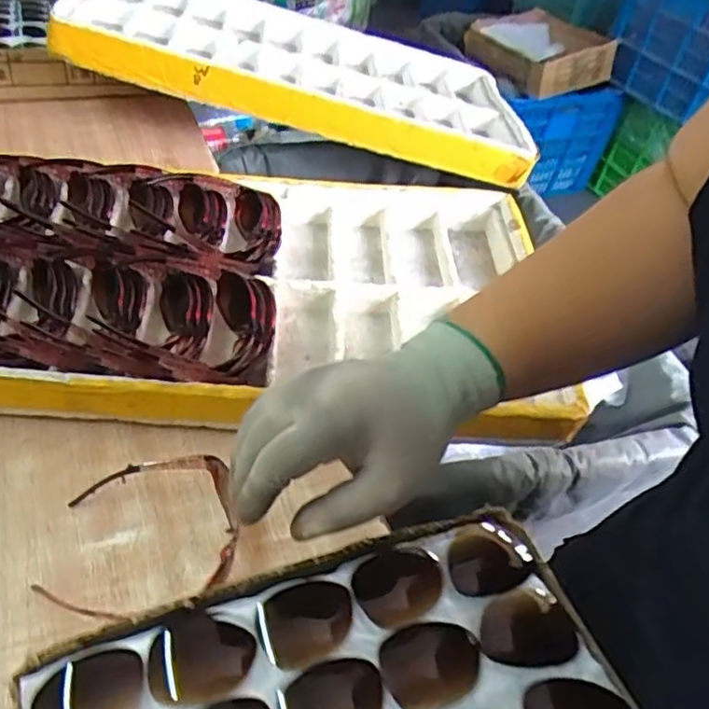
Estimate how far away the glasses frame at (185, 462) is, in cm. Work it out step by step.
Opposite edges: (30, 585), (219, 585)
Actual span: about 15.2 cm
Apparent span = 219 - 30 = 189 px
Focal length: about 660 px
Depth = focal length * actual span / apparent span = 660 * 15.2 / 189 = 53.1 cm
